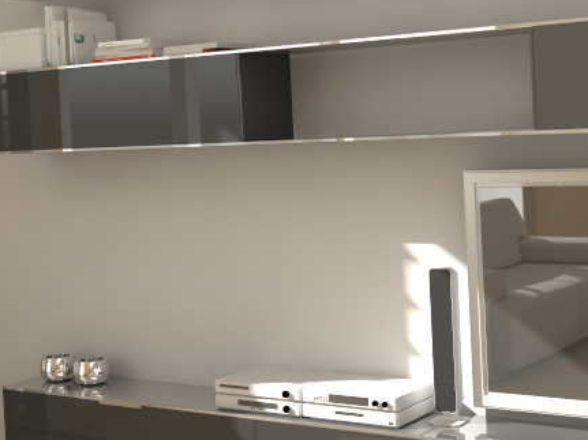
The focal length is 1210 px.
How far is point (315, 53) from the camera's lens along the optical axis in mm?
4085

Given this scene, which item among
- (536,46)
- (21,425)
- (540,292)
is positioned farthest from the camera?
(21,425)

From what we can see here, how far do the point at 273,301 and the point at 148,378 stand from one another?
2.23ft

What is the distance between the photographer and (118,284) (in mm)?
4686

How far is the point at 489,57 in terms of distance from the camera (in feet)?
12.3

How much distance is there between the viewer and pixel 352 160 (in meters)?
4.05

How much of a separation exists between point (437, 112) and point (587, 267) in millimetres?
700

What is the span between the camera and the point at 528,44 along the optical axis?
3.66 m

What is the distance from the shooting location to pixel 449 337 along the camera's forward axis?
376cm

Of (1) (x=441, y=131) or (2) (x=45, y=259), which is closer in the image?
(1) (x=441, y=131)

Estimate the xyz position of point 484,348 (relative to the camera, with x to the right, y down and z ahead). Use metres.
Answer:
(0.59, 0.39, 3.75)

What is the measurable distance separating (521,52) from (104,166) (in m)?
1.77

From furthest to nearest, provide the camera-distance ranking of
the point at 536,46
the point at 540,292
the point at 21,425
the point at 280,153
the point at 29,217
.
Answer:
the point at 29,217
the point at 21,425
the point at 280,153
the point at 540,292
the point at 536,46

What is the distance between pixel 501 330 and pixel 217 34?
1478 mm

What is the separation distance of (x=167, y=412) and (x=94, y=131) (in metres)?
1.02

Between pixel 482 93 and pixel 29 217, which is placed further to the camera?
pixel 29 217

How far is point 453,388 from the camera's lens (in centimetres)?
376

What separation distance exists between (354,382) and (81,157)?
1.49m

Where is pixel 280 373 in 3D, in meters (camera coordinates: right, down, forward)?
(-0.05, 0.52, 4.17)

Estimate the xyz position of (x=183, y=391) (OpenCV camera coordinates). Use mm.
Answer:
(-400, 620, 4412)

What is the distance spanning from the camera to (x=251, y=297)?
4333 mm

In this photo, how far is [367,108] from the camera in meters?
4.00
